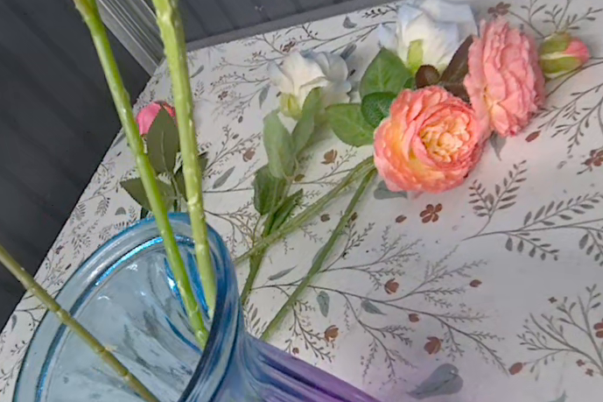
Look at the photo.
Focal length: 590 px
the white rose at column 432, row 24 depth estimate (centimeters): 45.4
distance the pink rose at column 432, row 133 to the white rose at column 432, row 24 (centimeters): 9.8
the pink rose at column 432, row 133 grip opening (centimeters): 6.9
